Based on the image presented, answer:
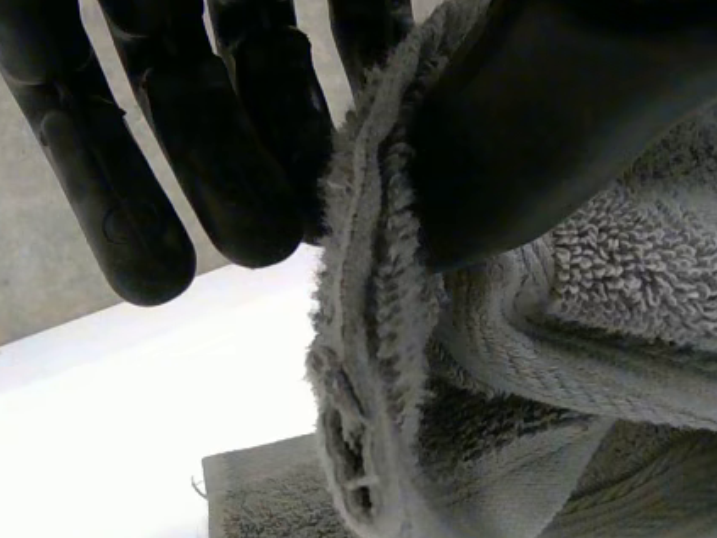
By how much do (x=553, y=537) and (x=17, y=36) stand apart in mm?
200

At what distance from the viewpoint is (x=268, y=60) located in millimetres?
139

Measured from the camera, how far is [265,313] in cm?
51.5

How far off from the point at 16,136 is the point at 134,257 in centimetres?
56.6

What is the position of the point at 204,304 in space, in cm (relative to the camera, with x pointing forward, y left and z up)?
(57.3, 13.4, -3.1)

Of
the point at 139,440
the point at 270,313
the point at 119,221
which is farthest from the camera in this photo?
the point at 270,313

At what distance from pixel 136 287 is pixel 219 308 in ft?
1.471

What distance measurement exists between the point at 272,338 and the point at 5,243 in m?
0.315

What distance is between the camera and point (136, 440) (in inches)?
14.89

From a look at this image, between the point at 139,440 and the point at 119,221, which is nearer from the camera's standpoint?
the point at 119,221

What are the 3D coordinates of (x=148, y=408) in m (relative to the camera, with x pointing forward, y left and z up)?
(0.414, 0.132, -0.088)

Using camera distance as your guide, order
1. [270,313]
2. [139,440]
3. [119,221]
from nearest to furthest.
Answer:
[119,221] < [139,440] < [270,313]

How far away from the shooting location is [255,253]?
4.95 inches

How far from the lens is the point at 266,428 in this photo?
0.353m

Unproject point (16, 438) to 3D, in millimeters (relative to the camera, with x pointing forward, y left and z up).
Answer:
(423, 223, -110)

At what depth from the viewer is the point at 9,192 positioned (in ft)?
1.988

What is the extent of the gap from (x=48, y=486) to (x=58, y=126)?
30.3 centimetres

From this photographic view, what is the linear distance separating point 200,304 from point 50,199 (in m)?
0.185

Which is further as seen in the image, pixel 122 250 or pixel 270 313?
pixel 270 313

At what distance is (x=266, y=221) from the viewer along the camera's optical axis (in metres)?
0.124

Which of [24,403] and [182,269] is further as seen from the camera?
[24,403]

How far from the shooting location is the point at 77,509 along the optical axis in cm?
32.7

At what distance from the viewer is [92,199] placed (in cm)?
11.6
